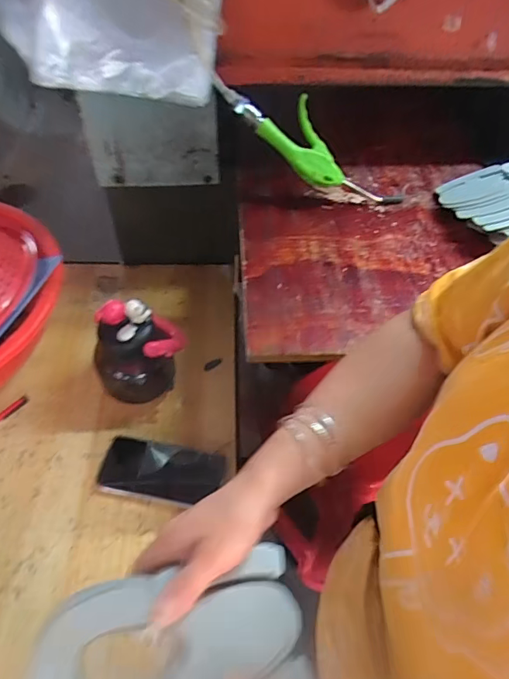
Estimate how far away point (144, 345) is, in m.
0.582
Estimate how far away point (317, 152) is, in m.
0.593
